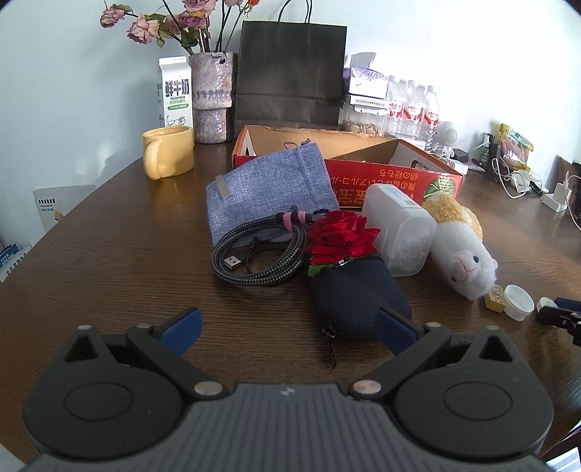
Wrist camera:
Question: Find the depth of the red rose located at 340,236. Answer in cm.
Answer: 19.2 cm.

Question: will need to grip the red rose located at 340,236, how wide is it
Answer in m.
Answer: 0.052 m.

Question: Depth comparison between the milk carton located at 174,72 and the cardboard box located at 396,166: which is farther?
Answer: The milk carton.

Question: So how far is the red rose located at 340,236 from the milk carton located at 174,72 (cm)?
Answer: 56.4 cm.

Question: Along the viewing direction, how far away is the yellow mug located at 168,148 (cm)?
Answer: 40.2 cm.

